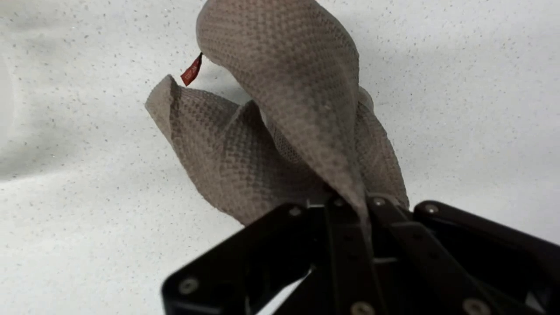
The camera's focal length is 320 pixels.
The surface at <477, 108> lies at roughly 0.438 meters from the camera.
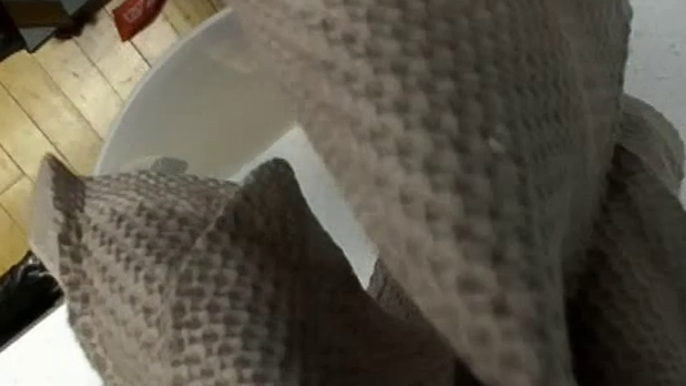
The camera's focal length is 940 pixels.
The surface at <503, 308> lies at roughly 0.129 meters from the camera.
